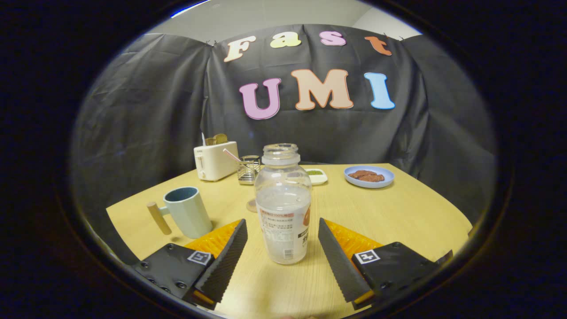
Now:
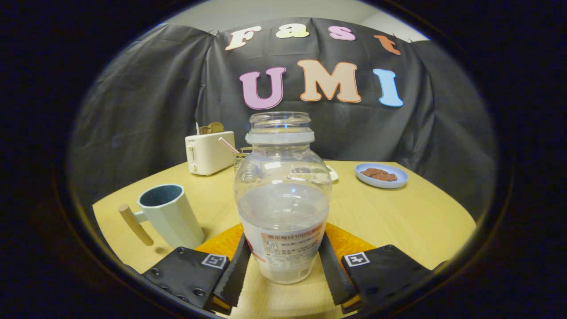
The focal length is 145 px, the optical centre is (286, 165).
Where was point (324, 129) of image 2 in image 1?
[318, 135]
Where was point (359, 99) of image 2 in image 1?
[351, 105]
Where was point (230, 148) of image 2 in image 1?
[233, 158]
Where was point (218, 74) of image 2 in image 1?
[219, 86]
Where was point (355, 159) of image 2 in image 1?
[348, 162]
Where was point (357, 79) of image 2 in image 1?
[348, 85]
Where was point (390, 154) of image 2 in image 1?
[384, 156]
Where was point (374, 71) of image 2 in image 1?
[365, 75]
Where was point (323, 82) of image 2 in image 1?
[316, 91]
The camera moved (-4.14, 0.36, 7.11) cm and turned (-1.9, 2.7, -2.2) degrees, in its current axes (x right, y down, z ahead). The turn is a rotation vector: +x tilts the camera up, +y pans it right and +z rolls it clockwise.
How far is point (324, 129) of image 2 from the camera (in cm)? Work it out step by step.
In image 1: (318, 135)
Lens distortion: too large to triangulate
Estimated depth ≈ 74.1 cm
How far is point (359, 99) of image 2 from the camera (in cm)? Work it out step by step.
In image 1: (351, 105)
Lens distortion: too large to triangulate
Estimated depth ≈ 63.7 cm
